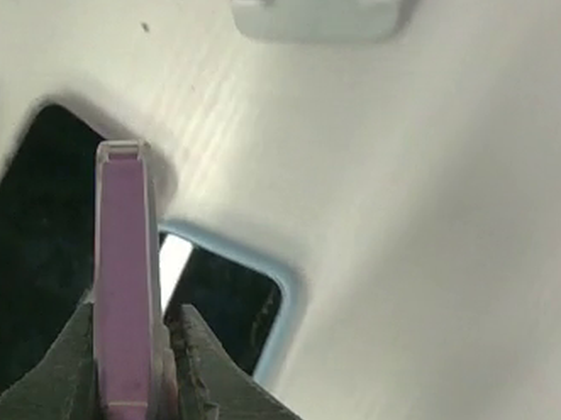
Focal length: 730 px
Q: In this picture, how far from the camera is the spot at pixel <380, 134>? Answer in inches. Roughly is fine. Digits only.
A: 12
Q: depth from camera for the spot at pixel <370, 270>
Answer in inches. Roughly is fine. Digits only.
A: 12
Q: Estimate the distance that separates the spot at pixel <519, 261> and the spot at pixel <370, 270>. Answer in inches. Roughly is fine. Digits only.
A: 2
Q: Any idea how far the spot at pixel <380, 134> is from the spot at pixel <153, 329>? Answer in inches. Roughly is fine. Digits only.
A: 8
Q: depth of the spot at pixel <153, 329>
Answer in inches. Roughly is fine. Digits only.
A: 4
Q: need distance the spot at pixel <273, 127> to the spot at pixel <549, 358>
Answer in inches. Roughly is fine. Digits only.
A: 5
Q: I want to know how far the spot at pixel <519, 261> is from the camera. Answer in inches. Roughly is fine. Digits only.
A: 12
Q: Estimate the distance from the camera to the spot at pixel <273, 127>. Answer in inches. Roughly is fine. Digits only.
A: 12
